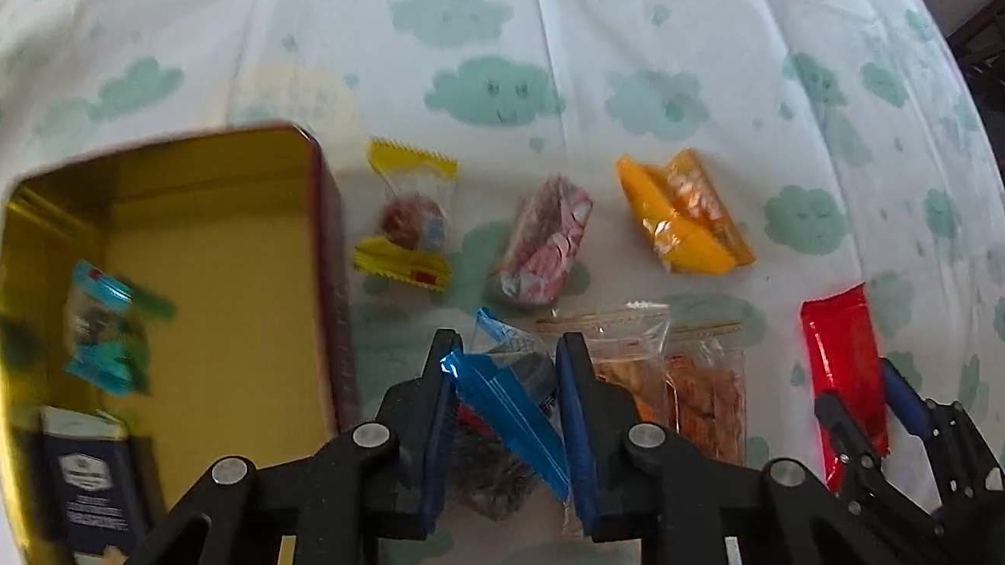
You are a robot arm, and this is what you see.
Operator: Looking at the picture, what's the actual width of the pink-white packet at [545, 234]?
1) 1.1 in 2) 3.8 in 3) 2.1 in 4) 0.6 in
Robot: 1
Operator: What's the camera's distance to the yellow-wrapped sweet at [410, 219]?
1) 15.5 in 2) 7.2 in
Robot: 2
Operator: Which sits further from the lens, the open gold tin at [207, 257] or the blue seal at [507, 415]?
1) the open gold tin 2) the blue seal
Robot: 1
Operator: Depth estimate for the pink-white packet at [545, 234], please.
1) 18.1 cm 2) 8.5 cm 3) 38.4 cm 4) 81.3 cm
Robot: 1
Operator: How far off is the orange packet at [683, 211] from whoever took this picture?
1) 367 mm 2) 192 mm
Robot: 2
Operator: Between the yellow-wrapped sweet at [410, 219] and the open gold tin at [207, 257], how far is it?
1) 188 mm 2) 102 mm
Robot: 2
